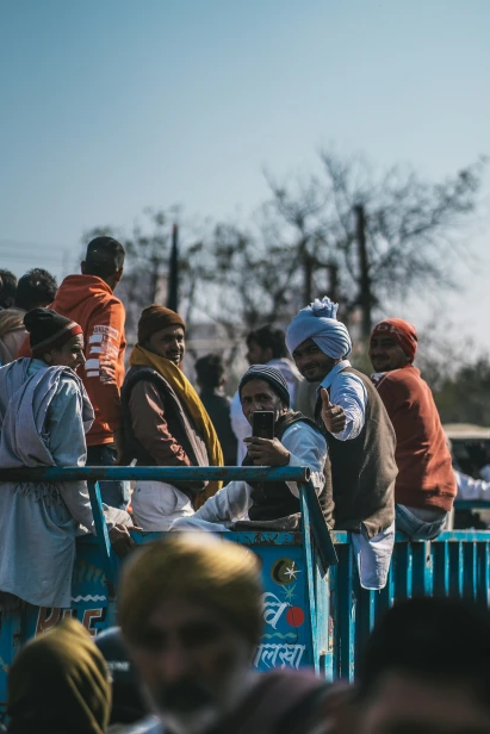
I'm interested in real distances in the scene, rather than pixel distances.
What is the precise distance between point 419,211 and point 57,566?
31470mm

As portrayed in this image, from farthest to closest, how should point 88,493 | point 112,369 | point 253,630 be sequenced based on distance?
point 112,369 → point 88,493 → point 253,630

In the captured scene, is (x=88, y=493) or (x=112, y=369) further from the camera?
(x=112, y=369)

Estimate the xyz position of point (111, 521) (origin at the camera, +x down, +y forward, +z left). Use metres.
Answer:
(0.67, 5.62, 0.58)

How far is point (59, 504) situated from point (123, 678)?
2.63 m

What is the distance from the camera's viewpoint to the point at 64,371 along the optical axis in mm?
5755

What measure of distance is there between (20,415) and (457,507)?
6.30 metres

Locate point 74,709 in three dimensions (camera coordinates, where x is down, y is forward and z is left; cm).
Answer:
(70, 265, 35)

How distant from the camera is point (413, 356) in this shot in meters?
7.46

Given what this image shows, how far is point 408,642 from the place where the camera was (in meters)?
1.51

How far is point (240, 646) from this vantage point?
6.21 feet

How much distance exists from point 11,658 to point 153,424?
150cm

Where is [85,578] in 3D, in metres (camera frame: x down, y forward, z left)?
(0.89, 5.45, 0.67)

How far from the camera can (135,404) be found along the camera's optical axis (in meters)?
6.46

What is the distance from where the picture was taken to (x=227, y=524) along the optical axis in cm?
575

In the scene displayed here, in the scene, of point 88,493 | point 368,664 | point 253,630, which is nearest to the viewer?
point 368,664

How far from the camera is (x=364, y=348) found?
1315 inches

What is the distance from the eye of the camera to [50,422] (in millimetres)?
5602

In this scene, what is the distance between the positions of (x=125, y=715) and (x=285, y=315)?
114 ft

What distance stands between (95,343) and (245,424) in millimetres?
1897

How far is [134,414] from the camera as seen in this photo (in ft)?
21.2

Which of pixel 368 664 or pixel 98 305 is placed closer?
pixel 368 664

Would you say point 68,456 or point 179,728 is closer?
point 179,728
